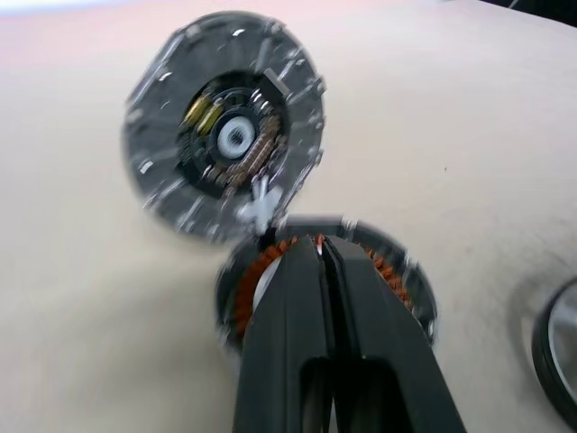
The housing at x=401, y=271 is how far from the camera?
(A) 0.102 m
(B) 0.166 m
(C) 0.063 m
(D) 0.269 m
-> (B)
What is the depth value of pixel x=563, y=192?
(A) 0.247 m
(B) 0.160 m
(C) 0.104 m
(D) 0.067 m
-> (A)
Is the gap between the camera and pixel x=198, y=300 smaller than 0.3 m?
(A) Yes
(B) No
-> (A)
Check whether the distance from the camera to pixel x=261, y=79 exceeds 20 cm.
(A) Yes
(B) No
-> (B)
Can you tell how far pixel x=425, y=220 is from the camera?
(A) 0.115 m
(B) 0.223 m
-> (B)
